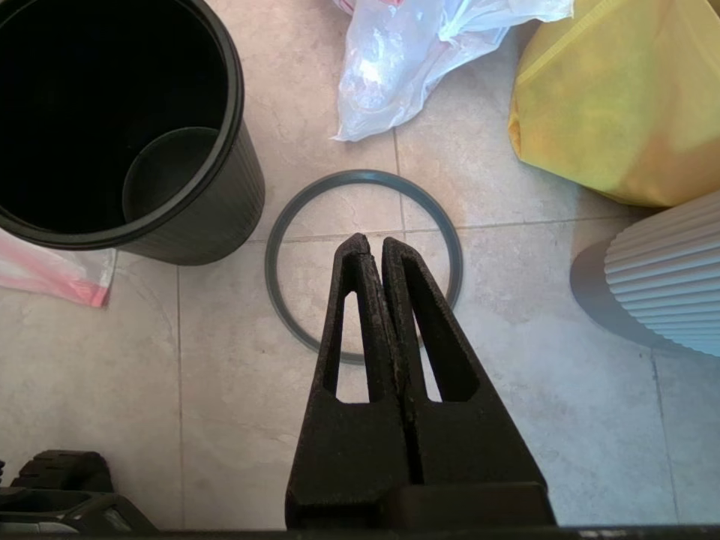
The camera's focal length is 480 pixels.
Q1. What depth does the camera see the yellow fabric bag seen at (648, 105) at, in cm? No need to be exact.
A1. 47 cm

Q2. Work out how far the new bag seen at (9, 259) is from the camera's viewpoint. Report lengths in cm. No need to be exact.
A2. 57 cm

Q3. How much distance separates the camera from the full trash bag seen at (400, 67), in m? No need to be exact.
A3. 0.59 m

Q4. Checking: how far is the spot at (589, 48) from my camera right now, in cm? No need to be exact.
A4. 51 cm

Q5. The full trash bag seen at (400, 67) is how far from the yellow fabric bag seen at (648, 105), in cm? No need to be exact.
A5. 28 cm

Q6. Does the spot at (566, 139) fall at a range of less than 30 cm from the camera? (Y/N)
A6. N

